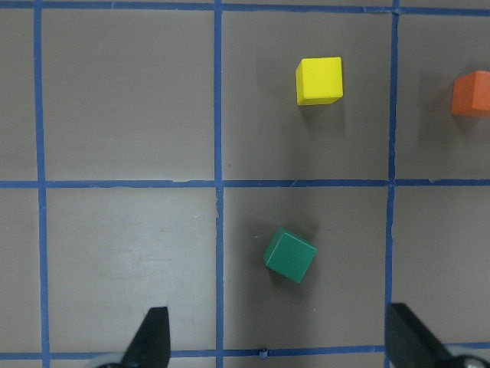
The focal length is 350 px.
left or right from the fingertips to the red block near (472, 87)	Right.
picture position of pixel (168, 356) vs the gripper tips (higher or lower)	Lower.
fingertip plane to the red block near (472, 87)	32 centimeters.
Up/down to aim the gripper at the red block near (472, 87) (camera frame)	Up.
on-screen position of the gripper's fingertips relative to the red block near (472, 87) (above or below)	Below.
